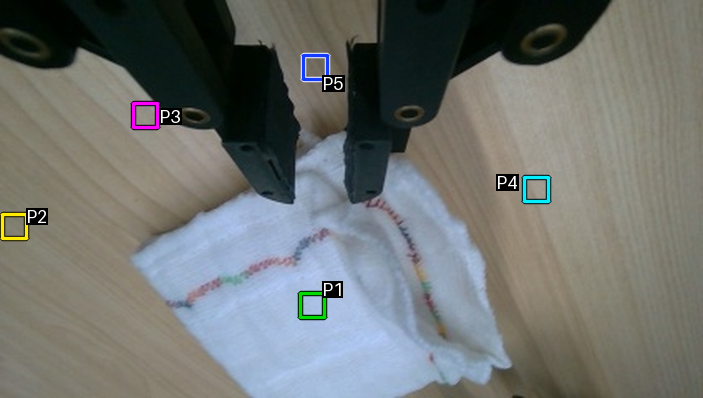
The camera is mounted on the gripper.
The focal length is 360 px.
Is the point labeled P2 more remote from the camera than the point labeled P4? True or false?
True

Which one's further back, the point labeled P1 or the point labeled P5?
point labeled P1

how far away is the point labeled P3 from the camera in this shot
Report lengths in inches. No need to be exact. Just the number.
6

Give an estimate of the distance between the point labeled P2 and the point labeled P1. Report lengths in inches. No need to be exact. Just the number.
6

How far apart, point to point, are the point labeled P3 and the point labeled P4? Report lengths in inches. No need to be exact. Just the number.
6

